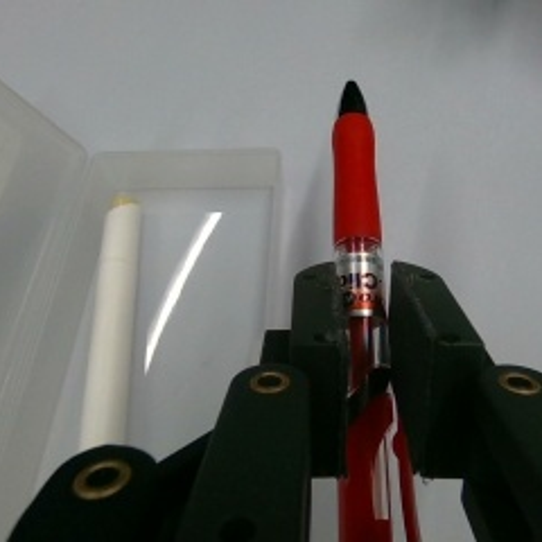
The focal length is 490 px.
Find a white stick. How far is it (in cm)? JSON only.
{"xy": [116, 287], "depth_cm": 16.4}
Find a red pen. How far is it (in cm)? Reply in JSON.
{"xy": [364, 484], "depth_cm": 8.0}
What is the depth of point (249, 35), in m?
0.248
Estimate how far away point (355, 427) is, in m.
0.085
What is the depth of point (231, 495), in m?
0.048
